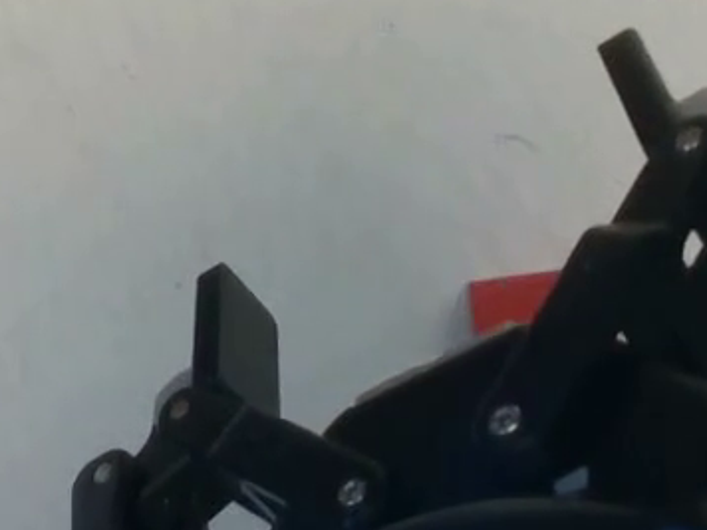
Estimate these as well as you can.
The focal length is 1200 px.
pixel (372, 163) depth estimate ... 47.4 centimetres
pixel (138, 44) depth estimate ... 45.3 centimetres
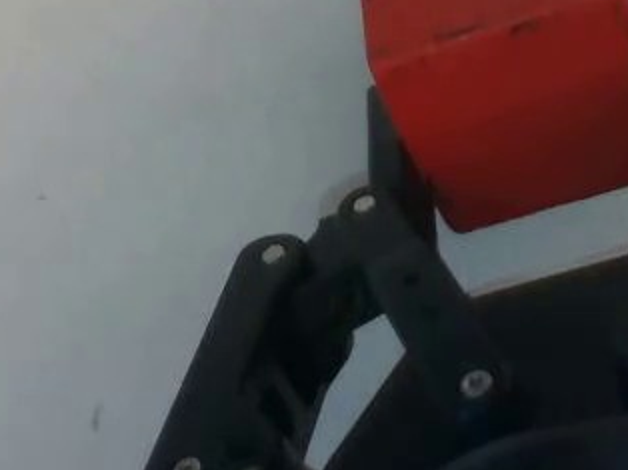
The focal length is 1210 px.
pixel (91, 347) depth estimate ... 46.7 centimetres
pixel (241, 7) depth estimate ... 35.5 centimetres
